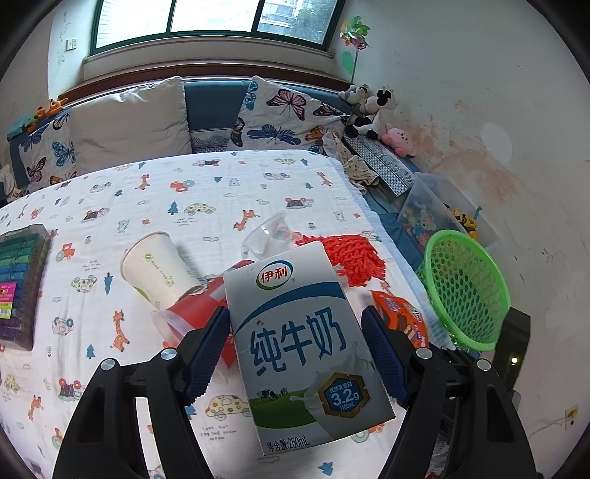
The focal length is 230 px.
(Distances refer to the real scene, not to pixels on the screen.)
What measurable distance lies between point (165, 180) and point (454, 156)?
1.200m

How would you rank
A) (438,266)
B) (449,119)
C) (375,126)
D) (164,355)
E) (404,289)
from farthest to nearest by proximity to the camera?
(375,126) > (449,119) > (438,266) > (404,289) > (164,355)

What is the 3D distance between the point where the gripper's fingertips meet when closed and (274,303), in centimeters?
2.0

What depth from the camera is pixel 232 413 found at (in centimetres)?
17.9

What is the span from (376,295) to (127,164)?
53.8cm

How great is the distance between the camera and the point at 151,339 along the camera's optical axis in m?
0.203

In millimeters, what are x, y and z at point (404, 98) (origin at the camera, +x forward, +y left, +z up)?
(1007, -654, 907)

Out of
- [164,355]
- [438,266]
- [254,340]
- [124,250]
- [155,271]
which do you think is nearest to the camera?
[164,355]

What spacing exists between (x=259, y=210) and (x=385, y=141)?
1.054 m

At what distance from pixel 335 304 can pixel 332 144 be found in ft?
3.670

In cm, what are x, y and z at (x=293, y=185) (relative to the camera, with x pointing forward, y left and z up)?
(43.8, 0.1, 13.0)

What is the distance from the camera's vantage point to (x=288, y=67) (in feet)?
3.935

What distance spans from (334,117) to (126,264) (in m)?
1.238

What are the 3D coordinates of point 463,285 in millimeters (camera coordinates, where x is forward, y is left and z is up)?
(466, -440, -88)

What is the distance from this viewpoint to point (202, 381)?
75 mm

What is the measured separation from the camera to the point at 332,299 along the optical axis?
0.363ft

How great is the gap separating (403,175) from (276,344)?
1095mm

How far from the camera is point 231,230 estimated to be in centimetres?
32.8

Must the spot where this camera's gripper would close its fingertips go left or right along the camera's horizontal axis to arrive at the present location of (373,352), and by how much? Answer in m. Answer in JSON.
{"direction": "right", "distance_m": 0.038}

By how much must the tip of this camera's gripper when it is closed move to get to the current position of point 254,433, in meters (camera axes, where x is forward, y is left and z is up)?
(0.040, 0.039, -0.148)

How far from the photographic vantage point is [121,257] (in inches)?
9.89

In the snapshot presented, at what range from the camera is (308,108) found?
101.4 centimetres

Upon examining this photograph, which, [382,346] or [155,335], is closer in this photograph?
[382,346]

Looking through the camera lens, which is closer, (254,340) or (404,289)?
(254,340)

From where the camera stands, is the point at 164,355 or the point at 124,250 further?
the point at 124,250

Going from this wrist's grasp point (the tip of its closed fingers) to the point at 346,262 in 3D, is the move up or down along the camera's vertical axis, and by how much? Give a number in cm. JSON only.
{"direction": "up", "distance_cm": 2.2}

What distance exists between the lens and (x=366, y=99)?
1.100m
